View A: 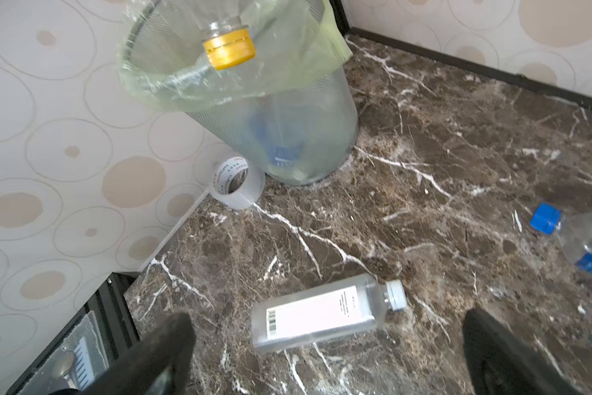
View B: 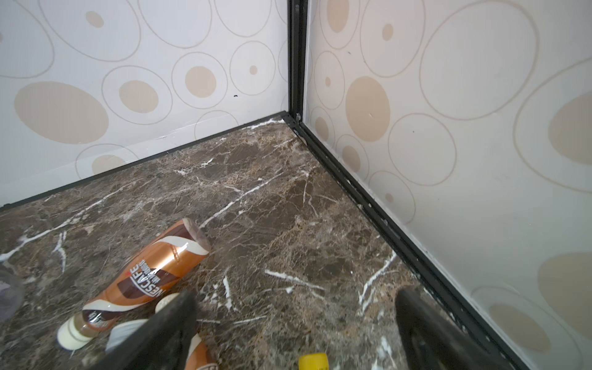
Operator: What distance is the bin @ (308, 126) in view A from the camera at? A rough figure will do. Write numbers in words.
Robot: Three hundred ninety-nine millimetres.
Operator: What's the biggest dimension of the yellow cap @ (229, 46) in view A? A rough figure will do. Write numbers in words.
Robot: Thirty millimetres.
